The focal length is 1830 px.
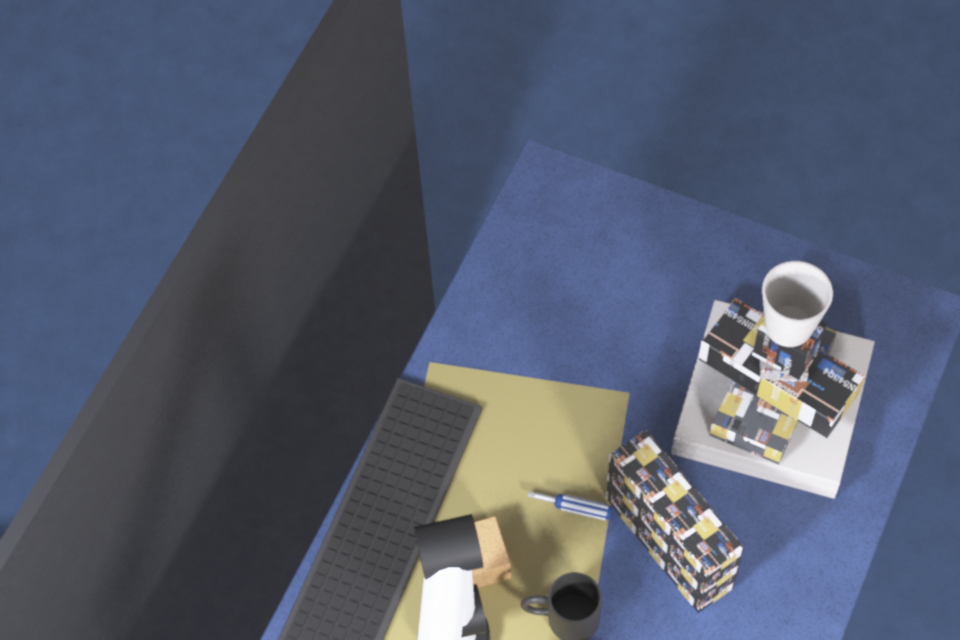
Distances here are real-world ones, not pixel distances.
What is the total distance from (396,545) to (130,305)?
4.347 ft

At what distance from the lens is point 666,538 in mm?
2370

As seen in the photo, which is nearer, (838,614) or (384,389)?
(838,614)

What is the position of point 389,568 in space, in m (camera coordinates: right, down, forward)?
(-0.122, 0.335, 2.462)

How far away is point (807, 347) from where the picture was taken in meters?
2.346

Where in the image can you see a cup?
(794,301)

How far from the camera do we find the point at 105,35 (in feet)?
12.927

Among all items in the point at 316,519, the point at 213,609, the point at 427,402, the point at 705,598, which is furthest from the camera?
the point at 316,519

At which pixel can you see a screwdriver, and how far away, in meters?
(577, 505), 2.492 meters

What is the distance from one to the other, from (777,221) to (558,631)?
4.871ft

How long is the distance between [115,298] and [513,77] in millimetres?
950

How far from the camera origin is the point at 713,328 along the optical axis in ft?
8.114

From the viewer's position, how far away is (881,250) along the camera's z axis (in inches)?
142.70

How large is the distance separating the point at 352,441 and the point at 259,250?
2.788 feet

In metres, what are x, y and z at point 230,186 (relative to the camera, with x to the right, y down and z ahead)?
(-0.319, -0.170, 2.331)

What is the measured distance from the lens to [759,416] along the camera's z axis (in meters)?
2.469

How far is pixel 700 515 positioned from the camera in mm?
2338

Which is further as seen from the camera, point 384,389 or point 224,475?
point 384,389

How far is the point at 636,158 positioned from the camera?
3746 mm
